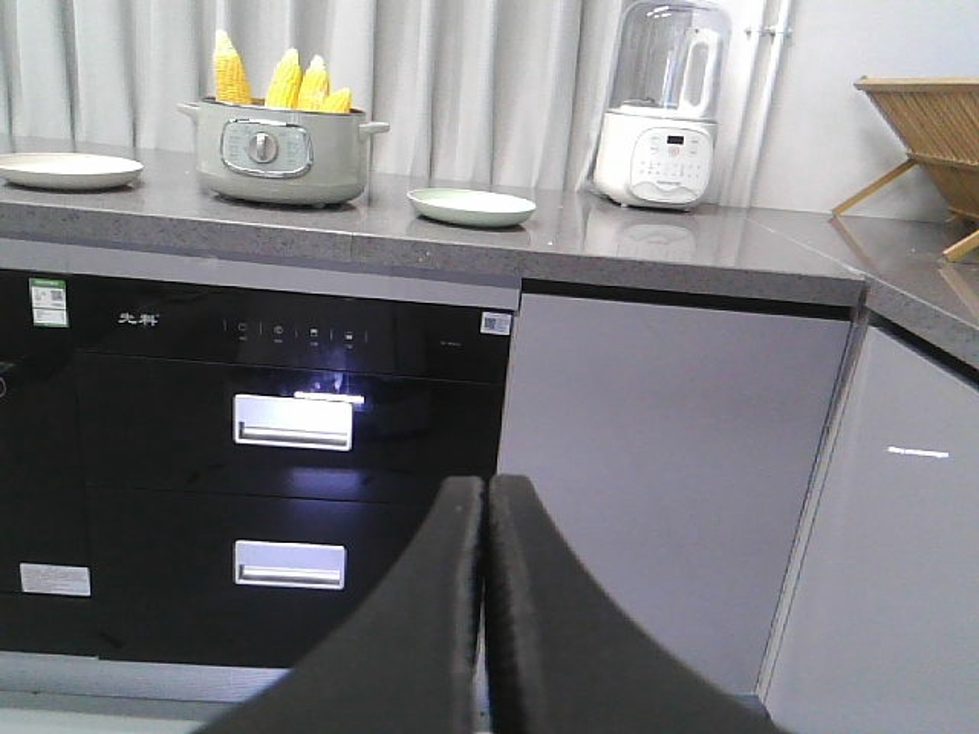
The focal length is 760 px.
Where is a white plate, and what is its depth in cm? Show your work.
Position in the image: (514, 213)
Endpoints: (413, 203), (532, 212)
Size in pixels = √((532 − 413)² + (212 − 203)²) = 119 px
Real size ≈ 17.2 cm
Depth = focal length × real size / size in pixels = 760 × 17.2 / 119 = 109.8 cm
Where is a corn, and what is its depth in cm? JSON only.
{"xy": [233, 87], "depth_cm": 110.4}
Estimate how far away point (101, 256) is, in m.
0.99
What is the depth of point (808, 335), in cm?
104.7
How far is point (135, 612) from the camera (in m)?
1.18
